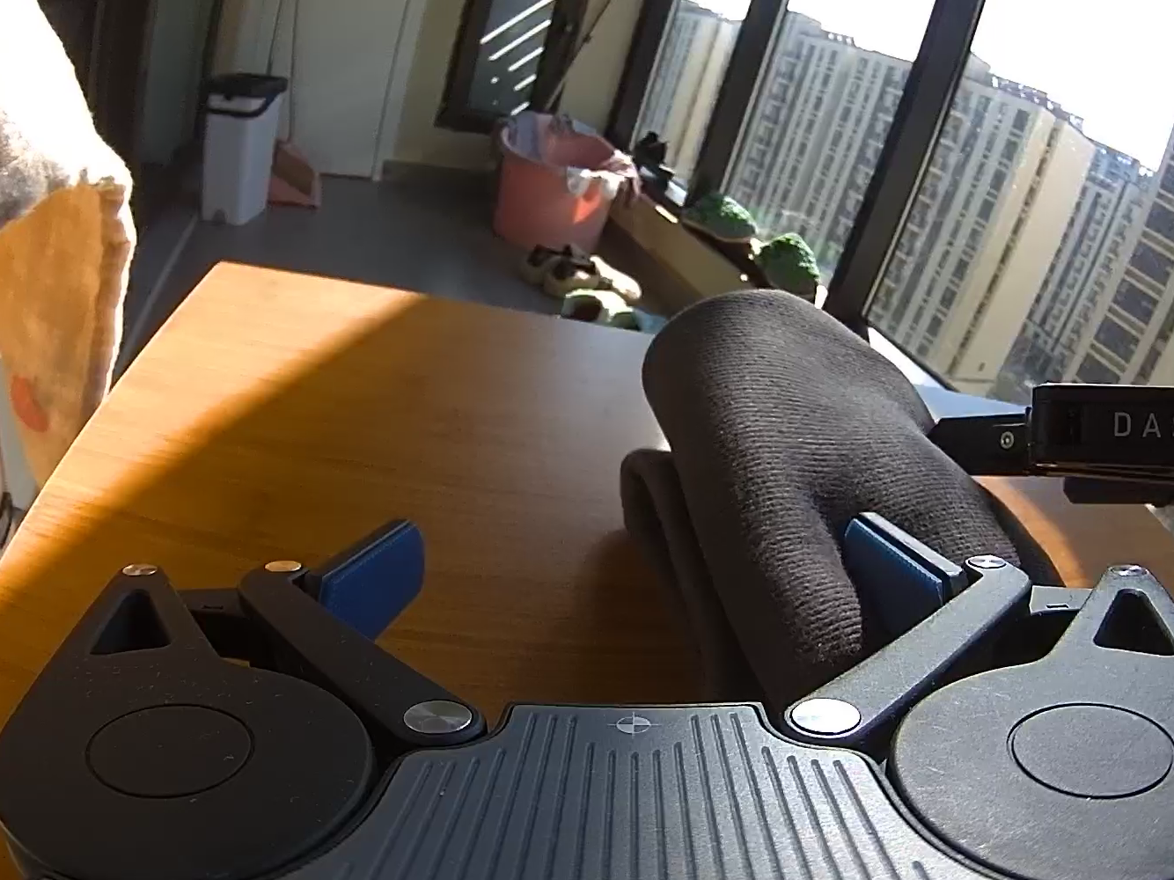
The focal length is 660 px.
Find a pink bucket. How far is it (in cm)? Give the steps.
Position in the image: (532, 223)
Endpoints: (501, 163), (608, 213)
Apparent size = √((608 - 501)² + (213 - 163)²) = 118 px
Real size ≈ 37.2 cm
Depth = focal length · real size / apparent size = 660 · 37.2 / 118 = 208.1 cm
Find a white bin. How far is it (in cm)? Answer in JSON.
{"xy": [244, 105], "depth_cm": 145.6}
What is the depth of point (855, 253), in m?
1.408
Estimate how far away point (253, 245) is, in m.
1.573
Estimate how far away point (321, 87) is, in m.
1.959
